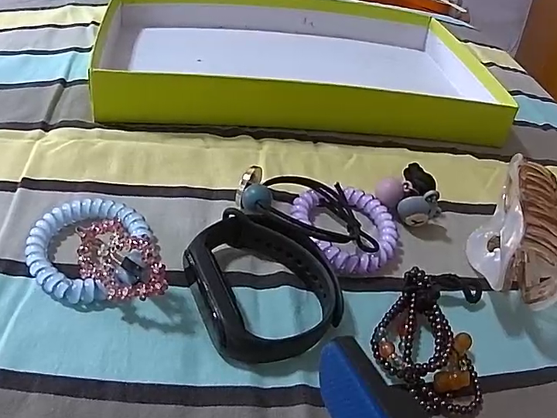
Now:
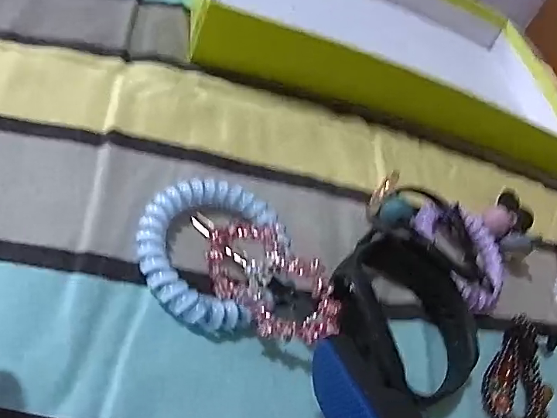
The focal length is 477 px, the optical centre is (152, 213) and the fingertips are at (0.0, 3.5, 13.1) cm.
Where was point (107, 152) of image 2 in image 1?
[18, 193]
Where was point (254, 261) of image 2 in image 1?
[108, 251]
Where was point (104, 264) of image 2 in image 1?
[4, 265]
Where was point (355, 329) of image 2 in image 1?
[200, 292]
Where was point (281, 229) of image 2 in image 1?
[144, 227]
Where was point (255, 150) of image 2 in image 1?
[139, 175]
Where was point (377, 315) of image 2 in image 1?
[216, 280]
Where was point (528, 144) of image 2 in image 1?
[451, 121]
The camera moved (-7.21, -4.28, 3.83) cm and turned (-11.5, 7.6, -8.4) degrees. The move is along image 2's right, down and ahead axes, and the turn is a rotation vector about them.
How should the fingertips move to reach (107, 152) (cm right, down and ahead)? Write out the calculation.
In image 1: (18, 193)
Lens distortion: small
Corrected for the turn = (18, 193) rotated by (11.5, -7.6, 8.4) degrees = (-47, 65)
Disparity in x = -47 - 107 = -154 px
Pixels from centre = -47 - 152 = -199 px
Depth = (focal length * move right - pixels from centre * move ahead) / disparity = (477 * (-7.21) - (-199) * 3.83) / (-154) = (-3439.17 - (-762.17)) / (-154) = -2677 / (-154) = 17.4 cm
Right of the camera = (x - centre x) * depth / focal length = (107 - 152) * 17.4 / 477 = -1.6 cm
Down from the camera = (y - centre y) * depth / focal length = (152 - 213) * 17.4 / 477 = -2.2 cm
From the fingertips = (right, down, depth) - fingertips = (-1.6, -2.2, 17.4) - (0.0, 3.5, 13.1) = (-1.6, -5.7, 4.3) cm
If I closed now, would that point be between the fingertips? no
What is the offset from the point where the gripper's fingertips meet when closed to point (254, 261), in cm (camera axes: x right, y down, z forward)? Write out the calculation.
In image 1: (108, 251)
Lens distortion: small
Corrected for the turn = (108, 251) rotated by (11.5, -7.6, 8.4) degrees = (44, 143)
Disparity in x = 44 - 254 = -210 px
Pixels from centre = 44 - 152 = -108 px
Depth = (focal length * move right - pixels from centre * move ahead) / disparity = (477 * (-7.21) - (-108) * 3.83) / (-210) = (-3439.17 - (-413.64)) / (-210) = -3025.53 / (-210) = 14.4 cm
Right of the camera = (x - centre x) * depth / focal length = (254 - 152) * 14.4 / 477 = 3.1 cm
Down from the camera = (y - centre y) * depth / focal length = (261 - 213) * 14.4 / 477 = 1.4 cm
From the fingertips = (right, down, depth) - fingertips = (3.1, 1.4, 14.4) - (0.0, 3.5, 13.1) = (3.1, -2.1, 1.3) cm
If I closed now, would that point be between the fingertips? no
